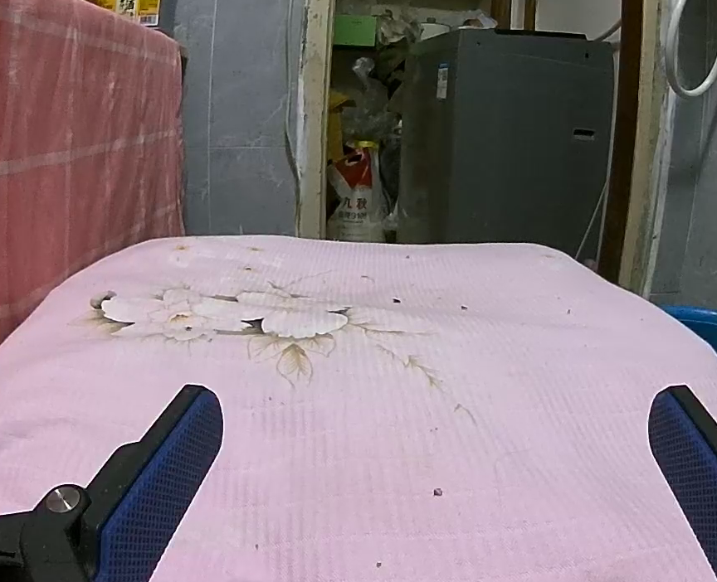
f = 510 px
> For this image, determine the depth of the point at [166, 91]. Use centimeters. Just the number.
65.4
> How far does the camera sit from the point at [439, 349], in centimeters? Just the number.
26.5
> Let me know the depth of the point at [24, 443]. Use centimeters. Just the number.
18.5
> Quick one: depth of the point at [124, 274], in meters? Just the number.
0.378
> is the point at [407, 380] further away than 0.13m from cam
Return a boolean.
true
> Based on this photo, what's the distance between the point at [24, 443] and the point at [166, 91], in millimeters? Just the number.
598
